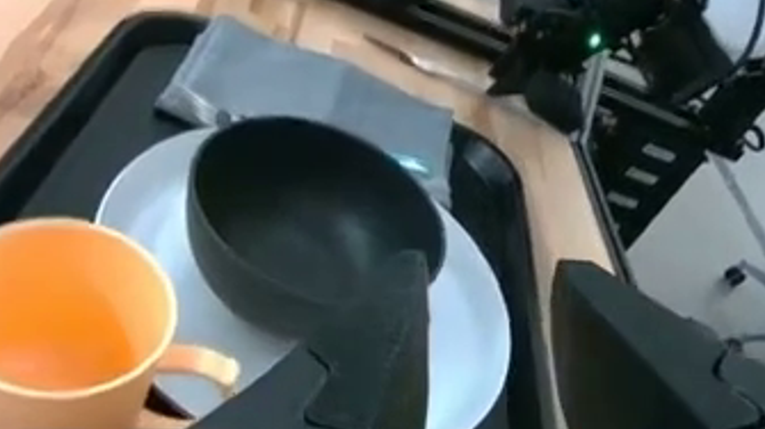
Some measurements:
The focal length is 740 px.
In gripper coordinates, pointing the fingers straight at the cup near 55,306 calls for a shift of 7.1 inches left and 4.9 inches down.
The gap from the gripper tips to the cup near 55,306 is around 11.6 inches.
